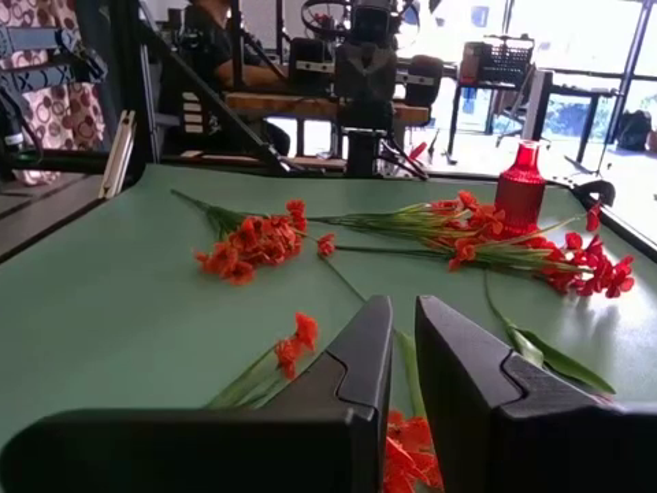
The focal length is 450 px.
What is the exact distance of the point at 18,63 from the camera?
2.569ft

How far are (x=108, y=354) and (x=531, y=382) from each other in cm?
36.2

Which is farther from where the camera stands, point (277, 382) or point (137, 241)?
point (137, 241)

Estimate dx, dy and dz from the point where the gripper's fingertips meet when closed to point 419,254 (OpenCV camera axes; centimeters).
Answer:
(8.8, -0.9, 41.7)

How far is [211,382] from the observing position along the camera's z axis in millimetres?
330

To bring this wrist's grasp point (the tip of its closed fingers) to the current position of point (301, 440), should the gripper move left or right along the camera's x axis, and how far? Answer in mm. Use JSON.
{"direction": "left", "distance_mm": 23}

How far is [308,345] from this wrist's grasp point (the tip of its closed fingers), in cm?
26.1

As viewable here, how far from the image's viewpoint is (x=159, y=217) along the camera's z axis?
610 mm

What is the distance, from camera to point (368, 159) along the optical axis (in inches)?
29.60

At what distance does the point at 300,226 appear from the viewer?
1.855 feet

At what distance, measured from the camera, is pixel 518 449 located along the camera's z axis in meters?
0.050

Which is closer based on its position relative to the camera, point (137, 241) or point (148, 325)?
point (148, 325)

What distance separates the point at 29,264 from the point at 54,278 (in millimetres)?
45

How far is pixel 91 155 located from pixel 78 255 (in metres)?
0.409

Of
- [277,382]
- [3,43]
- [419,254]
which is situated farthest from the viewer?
[3,43]

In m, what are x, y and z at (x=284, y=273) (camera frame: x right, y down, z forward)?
(-0.045, 0.028, 0.476)

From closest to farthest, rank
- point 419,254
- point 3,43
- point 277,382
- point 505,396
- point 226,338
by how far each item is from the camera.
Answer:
point 505,396
point 277,382
point 226,338
point 419,254
point 3,43

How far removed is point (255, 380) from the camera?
332mm

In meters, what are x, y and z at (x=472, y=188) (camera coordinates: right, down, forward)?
(0.251, -0.101, 0.753)

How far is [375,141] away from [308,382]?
697 mm

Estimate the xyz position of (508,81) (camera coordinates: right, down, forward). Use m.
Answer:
(1.762, -1.615, 4.190)

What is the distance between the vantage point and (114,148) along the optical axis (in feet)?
2.383

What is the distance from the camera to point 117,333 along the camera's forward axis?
382 mm

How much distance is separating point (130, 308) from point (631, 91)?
4.982 meters

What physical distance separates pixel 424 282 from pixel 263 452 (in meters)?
0.440

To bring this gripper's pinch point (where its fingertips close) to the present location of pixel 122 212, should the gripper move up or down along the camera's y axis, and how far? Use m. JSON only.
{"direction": "up", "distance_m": 0.063}

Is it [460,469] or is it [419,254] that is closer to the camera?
[460,469]
